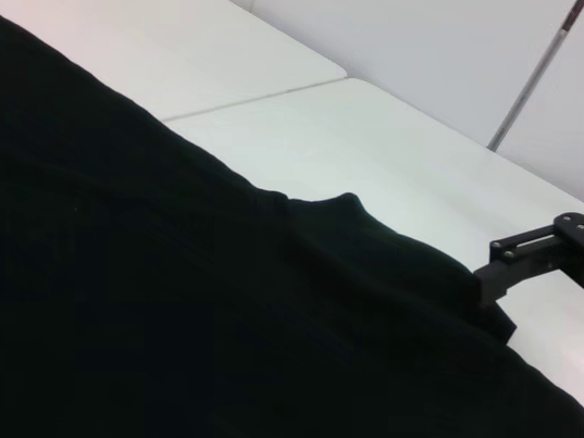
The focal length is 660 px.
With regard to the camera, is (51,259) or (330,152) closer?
(51,259)

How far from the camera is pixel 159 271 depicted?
37.4 centimetres

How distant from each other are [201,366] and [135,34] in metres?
0.443

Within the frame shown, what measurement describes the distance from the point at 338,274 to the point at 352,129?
0.287m

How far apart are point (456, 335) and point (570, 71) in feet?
1.467

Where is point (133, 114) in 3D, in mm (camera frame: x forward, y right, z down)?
(515, -124, -82)

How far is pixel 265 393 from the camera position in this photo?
1.079ft

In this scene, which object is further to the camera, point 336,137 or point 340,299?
point 336,137

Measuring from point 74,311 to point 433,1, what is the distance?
608mm

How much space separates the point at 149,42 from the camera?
0.663 m

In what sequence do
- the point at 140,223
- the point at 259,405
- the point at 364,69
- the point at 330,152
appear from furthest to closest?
the point at 364,69
the point at 330,152
the point at 140,223
the point at 259,405

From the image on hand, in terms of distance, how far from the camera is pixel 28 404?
0.273 m

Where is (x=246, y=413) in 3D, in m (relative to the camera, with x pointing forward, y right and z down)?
(0.314, -0.022, 0.092)

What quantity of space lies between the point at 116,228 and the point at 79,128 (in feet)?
0.376

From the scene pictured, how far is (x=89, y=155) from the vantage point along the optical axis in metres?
0.445

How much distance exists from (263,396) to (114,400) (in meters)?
0.074

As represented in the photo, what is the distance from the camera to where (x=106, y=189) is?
0.422 metres

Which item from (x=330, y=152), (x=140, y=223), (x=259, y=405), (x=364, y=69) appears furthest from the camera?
(x=364, y=69)

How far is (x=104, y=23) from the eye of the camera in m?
0.658

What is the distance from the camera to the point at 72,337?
31.2cm

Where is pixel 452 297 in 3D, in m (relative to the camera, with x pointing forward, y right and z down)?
(0.457, 0.110, 0.054)

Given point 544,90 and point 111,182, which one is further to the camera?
point 544,90

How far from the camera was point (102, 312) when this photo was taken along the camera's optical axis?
33.2 cm
